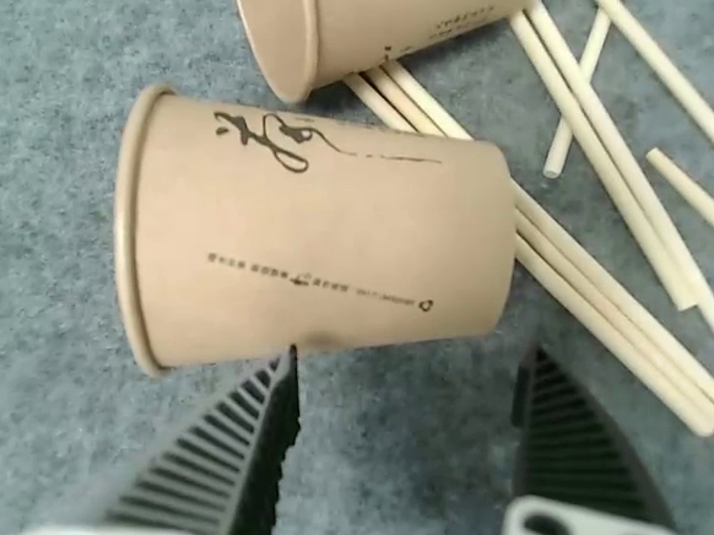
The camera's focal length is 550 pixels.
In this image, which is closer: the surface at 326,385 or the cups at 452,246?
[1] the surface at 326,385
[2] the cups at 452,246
[2] the cups at 452,246

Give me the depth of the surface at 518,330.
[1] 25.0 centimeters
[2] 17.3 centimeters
[2] 17.3 centimeters

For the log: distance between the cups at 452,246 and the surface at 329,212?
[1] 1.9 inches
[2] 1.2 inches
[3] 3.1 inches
[2] 1.2 inches

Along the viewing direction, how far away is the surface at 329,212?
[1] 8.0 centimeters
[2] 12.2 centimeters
[2] 12.2 centimeters

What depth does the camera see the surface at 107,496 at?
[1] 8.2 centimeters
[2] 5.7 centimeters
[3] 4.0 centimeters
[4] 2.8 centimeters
[1] 8.2 centimeters

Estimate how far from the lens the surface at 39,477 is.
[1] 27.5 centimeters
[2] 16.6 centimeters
[2] 16.6 centimeters

